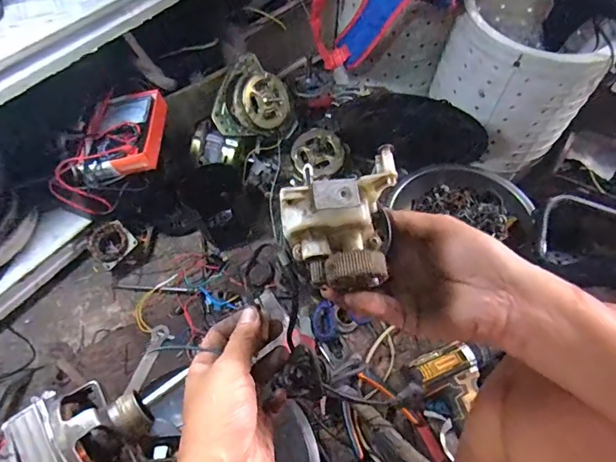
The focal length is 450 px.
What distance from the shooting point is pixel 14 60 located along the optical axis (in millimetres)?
581

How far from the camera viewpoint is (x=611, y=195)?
2.957 ft

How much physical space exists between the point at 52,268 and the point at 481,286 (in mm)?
760

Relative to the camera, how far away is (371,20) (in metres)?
0.786

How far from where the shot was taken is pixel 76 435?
29.2 cm

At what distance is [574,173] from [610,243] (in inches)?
6.02

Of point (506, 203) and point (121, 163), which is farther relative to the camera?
point (506, 203)

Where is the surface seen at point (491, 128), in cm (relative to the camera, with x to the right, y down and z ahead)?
(33.8, -18.7, 83.4)

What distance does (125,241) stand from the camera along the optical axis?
83.0cm

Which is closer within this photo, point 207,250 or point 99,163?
point 99,163

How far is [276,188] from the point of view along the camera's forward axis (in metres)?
0.941

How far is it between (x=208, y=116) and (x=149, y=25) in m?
0.208

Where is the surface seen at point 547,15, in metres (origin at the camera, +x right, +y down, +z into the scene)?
(0.446, -0.403, 0.847)

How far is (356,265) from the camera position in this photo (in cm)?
27.0

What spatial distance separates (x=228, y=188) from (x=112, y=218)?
230 millimetres

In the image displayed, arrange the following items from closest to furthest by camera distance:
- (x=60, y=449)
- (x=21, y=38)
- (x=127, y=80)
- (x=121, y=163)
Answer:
(x=60, y=449) → (x=21, y=38) → (x=121, y=163) → (x=127, y=80)

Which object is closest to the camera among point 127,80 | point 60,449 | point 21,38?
point 60,449

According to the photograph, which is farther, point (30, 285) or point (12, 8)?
point (30, 285)

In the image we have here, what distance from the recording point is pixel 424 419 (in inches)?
28.77

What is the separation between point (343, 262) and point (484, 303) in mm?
91

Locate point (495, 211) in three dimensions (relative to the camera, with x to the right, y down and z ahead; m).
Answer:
(0.344, -0.036, 0.835)

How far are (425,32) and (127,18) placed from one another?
20.80 inches

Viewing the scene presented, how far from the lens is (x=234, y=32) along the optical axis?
0.933 m
